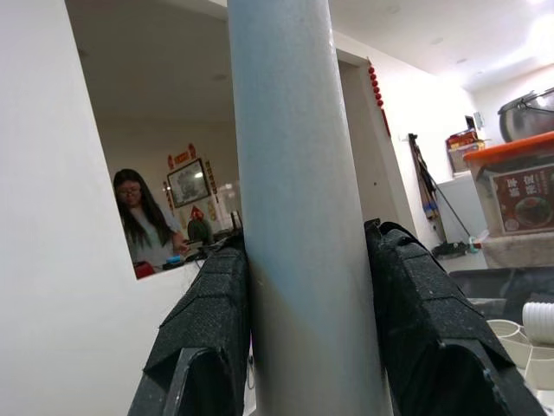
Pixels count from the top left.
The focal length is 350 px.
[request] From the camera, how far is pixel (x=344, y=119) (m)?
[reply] 0.094 metres
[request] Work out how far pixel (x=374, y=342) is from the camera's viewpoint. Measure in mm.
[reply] 81 millimetres
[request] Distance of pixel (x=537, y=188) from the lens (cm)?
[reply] 99.5 centimetres
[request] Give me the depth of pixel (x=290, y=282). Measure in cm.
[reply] 8.0 centimetres
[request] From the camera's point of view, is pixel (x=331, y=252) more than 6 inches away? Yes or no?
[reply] no
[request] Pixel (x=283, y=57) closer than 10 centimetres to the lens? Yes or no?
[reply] yes
